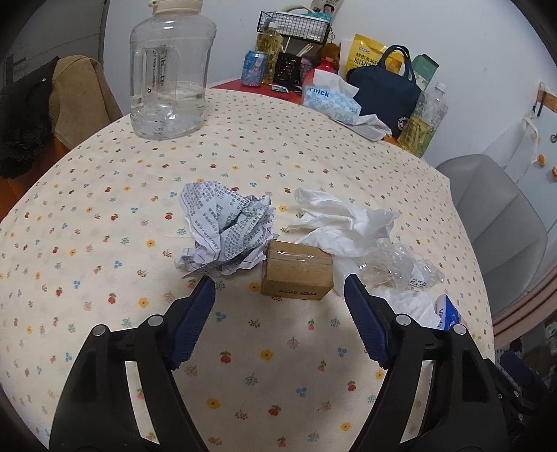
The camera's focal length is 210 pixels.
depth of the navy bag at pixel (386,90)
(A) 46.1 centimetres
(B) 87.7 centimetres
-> (A) 46.1 centimetres
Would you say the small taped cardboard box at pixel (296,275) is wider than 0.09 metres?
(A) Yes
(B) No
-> (B) No
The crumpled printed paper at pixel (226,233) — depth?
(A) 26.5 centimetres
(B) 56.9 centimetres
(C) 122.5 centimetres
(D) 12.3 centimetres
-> (D) 12.3 centimetres
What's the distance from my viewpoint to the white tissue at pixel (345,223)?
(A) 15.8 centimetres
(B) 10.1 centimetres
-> (A) 15.8 centimetres
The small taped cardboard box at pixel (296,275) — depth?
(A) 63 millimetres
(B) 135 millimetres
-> (B) 135 millimetres
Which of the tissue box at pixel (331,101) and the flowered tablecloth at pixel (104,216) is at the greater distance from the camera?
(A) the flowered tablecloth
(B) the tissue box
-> (B) the tissue box
